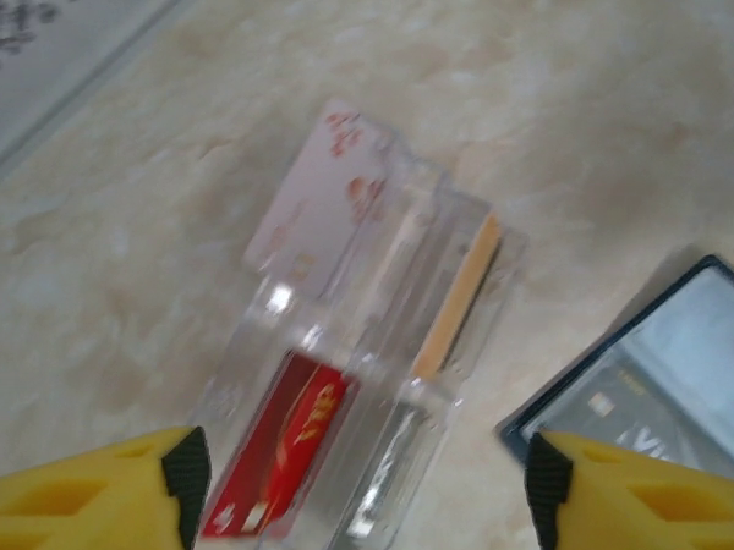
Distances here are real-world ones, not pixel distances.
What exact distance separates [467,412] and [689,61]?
0.867ft

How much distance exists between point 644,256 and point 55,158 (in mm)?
424

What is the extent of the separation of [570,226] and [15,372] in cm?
38.6

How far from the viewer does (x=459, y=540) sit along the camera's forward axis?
262 millimetres

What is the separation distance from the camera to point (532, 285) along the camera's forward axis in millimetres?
289

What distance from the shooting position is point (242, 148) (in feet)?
1.133

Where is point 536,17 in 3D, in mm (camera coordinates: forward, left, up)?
(333, -118, 179)

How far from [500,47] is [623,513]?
33.5 centimetres

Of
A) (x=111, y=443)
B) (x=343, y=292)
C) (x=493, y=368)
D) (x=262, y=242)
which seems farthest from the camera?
(x=111, y=443)

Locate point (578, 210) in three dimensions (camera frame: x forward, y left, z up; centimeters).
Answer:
(29.6, -13.0, 3.9)

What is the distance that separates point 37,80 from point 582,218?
41.9 centimetres

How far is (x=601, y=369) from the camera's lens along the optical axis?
26.2cm

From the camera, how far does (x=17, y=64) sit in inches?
14.14

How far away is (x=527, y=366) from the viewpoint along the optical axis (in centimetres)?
27.9

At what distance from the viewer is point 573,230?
294 millimetres

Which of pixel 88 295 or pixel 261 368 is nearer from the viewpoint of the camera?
pixel 261 368

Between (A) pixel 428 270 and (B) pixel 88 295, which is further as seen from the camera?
(B) pixel 88 295

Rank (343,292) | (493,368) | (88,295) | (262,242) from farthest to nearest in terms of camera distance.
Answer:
(88,295) > (493,368) > (343,292) > (262,242)

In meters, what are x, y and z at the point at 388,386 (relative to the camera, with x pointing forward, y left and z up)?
(0.236, -0.010, -0.055)

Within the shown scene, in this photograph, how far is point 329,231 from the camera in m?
0.227

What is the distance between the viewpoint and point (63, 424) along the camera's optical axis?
31.6 centimetres

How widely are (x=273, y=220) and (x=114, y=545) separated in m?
0.160

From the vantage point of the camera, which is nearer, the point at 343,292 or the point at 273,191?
the point at 343,292
